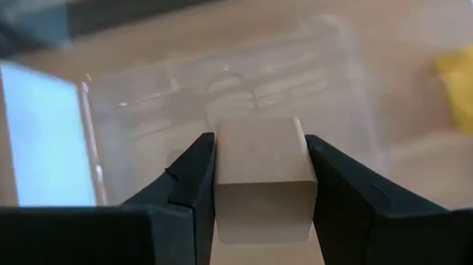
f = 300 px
Hey, how wide's the small plain tan wooden block at (265, 180)? No need to be exact.
28 mm
Report the longest visible dimension of the small plain tan wooden block at (265, 180). No need to be exact.
40 mm
